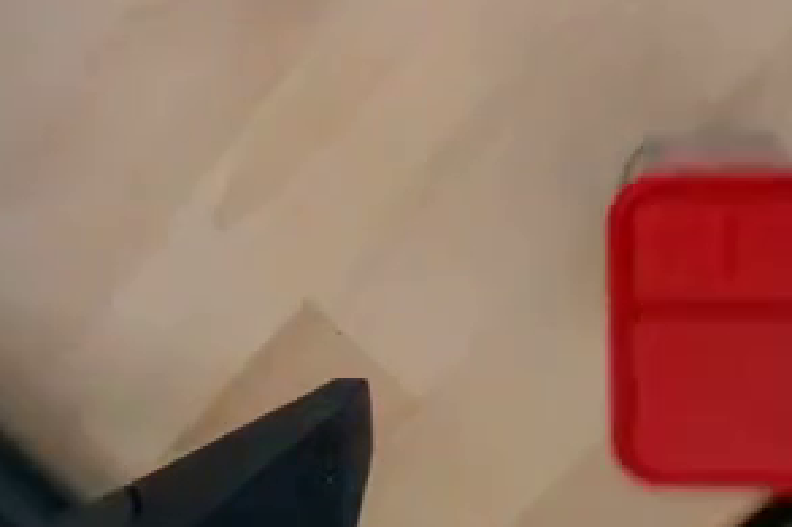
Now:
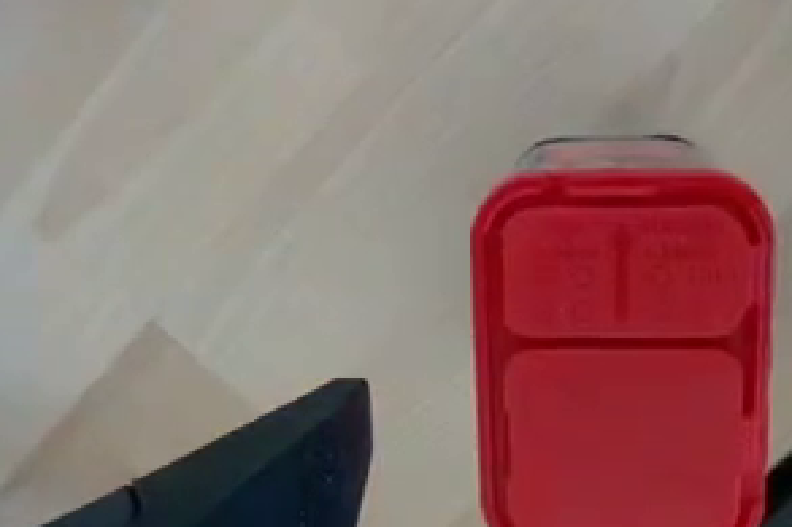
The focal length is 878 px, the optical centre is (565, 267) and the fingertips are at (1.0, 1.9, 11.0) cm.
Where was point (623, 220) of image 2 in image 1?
[731, 210]
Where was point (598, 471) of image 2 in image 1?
[711, 412]
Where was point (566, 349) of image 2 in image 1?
[684, 312]
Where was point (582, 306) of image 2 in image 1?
[698, 278]
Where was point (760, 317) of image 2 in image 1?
out of view
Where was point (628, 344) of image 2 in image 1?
[735, 309]
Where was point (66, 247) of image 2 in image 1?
[237, 234]
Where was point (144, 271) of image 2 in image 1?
[303, 255]
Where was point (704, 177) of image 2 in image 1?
out of view
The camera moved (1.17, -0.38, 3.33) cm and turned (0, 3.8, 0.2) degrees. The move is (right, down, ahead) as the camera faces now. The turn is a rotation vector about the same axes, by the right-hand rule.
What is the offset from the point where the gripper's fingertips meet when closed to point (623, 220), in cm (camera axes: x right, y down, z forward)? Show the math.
In image 1: (731, 210)
Lens distortion: small
With the camera's turn undone = (731, 210) rotated by (0, -3.8, -0.2) degrees = (671, 210)
Disparity in x = 671 - 623 = 48 px
Pixels from centre = 671 - 565 = 106 px
Depth = (focal length × move right - pixels from centre × move ahead) / disparity = (878 × 1.17 - 106 × 3.33) / 48 = (1027.26 - 352.98) / 48 = 674.28 / 48 = 14.0 cm
Right of the camera = (x - centre x) × depth / focal length = (623 - 565) × 14.0 / 878 = 0.9 cm
Down from the camera = (y - centre y) × depth / focal length = (220 - 267) × 14.0 / 878 = -0.7 cm
Offset = (right, down, depth) - fingertips = (0.9, -0.7, 14.0) - (1.0, 1.9, 11.0) = (-0.1, -2.6, 3.0) cm
Between the fingers? no
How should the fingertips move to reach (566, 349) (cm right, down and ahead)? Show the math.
In image 1: (684, 312)
Lens distortion: small
With the camera's turn undone = (684, 312) rotated by (0, -3.8, -0.2) degrees = (625, 311)
Disparity in x = 625 - 566 = 59 px
Pixels from centre = 625 - 565 = 60 px
Depth = (focal length × move right - pixels from centre × move ahead) / disparity = (878 × 1.17 - 60 × 3.33) / 59 = (1027.26 - 199.8) / 59 = 827.46 / 59 = 14.0 cm
Right of the camera = (x - centre x) × depth / focal length = (566 - 565) × 14.0 / 878 = 0.0 cm
Down from the camera = (y - centre y) × depth / focal length = (349 - 267) × 14.0 / 878 = 1.3 cm
Offset = (right, down, depth) - fingertips = (0.0, 1.3, 14.0) - (1.0, 1.9, 11.0) = (-1.0, -0.6, 3.0) cm
Between the fingers? no
